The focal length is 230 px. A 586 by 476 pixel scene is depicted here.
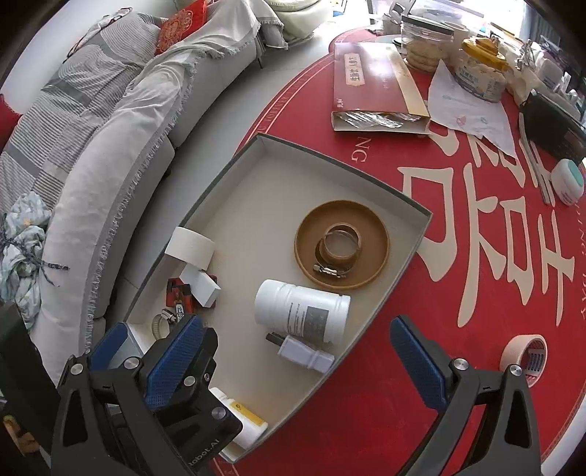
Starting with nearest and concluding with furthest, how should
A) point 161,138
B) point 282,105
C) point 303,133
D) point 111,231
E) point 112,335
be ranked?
point 112,335
point 303,133
point 282,105
point 111,231
point 161,138

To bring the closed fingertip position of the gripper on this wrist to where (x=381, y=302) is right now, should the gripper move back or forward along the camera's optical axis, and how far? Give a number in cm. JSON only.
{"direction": "forward", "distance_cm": 2.5}

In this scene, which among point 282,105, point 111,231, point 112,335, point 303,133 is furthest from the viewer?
point 111,231

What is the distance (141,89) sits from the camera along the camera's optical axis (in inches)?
22.15

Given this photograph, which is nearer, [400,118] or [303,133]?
[400,118]

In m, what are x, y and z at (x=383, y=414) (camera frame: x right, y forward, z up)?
(0.078, 0.150, -0.146)

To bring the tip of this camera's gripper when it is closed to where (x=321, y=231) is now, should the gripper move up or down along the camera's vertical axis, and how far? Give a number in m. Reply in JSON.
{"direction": "up", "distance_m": 0.053}

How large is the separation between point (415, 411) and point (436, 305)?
0.328 ft

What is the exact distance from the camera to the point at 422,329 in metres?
0.17

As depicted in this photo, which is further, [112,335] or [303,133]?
[303,133]

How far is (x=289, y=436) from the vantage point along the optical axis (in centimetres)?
16.2

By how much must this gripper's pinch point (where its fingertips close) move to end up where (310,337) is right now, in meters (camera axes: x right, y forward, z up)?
(0.009, 0.028, -0.028)

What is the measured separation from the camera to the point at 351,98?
0.24 m

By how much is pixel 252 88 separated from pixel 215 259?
1.31 meters

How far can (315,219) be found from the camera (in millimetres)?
206

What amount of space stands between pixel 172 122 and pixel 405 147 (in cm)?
85.6

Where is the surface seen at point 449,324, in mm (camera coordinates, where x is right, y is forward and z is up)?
(138, 160, -67)

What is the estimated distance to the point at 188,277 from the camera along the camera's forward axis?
0.21 m

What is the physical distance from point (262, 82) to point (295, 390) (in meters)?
1.49

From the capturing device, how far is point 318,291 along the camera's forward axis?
166mm

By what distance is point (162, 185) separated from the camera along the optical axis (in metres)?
0.97

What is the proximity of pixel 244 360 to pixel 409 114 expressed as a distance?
329 mm

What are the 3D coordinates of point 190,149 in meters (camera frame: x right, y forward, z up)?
(-0.550, 1.006, 0.527)

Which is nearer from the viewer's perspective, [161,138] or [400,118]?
[400,118]

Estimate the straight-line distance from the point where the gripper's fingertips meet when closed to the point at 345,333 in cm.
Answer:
7.3

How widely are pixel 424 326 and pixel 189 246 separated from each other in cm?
22.7

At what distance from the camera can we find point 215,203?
24.5 centimetres
